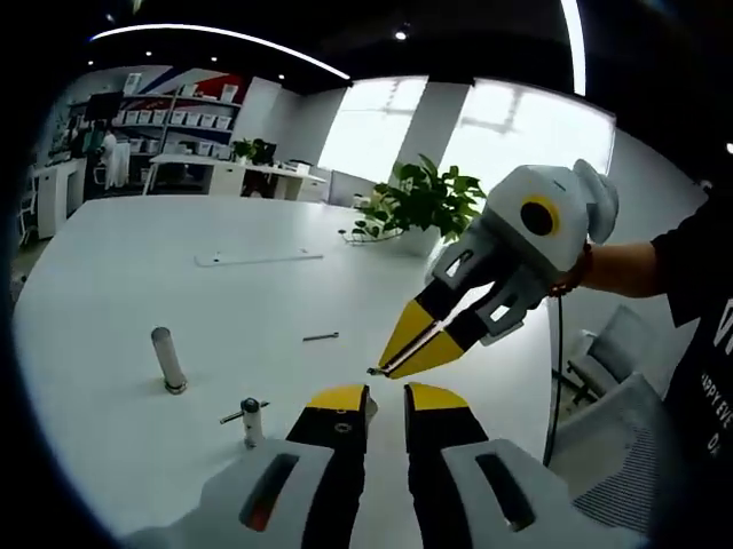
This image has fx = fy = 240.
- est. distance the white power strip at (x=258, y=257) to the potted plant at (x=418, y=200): 0.533 metres.
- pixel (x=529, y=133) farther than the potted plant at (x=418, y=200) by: 1.150 metres.
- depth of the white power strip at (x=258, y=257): 0.445 metres.
